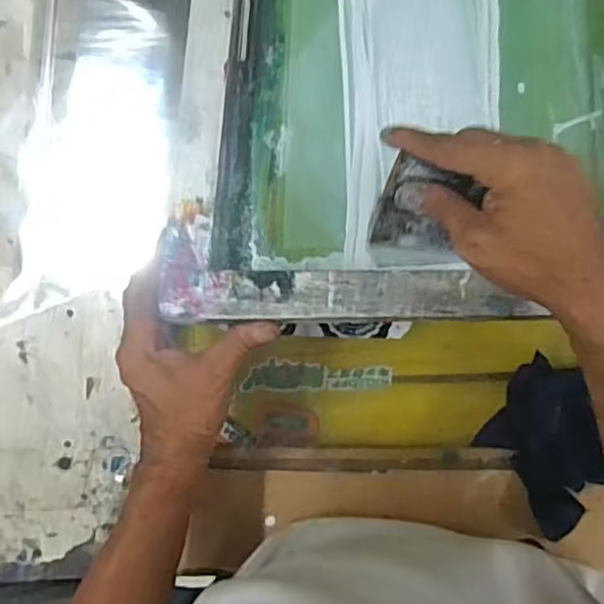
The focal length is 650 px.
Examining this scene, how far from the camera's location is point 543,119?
0.47m

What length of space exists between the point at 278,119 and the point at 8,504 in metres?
0.36

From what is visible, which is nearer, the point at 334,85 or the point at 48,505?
the point at 334,85

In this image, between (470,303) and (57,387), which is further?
(57,387)

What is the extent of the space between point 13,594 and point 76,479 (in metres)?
0.09

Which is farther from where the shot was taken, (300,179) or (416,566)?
(300,179)

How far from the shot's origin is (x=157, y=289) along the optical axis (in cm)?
43.1

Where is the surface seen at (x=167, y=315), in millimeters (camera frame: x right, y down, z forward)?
(-83, 7, 420)

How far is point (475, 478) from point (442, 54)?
338mm

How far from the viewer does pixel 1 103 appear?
0.54m

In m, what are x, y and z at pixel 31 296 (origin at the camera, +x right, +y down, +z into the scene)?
(-0.215, -0.006, 0.546)

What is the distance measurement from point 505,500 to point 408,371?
130 mm

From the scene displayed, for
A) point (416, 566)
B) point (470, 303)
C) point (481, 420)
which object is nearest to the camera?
point (416, 566)

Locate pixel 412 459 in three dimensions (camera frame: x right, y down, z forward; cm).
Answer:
(9.0, 12.6, 53.0)

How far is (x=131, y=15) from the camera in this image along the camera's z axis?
0.54 meters

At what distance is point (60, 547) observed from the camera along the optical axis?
1.773 ft

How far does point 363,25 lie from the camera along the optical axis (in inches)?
19.05

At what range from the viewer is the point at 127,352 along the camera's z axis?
43.7 cm

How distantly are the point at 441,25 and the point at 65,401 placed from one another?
0.42 meters

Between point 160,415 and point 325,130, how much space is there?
9.02 inches

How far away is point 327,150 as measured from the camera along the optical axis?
18.52 inches

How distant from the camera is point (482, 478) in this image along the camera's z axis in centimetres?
52.6

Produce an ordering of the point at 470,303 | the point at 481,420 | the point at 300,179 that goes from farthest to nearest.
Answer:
the point at 481,420
the point at 300,179
the point at 470,303
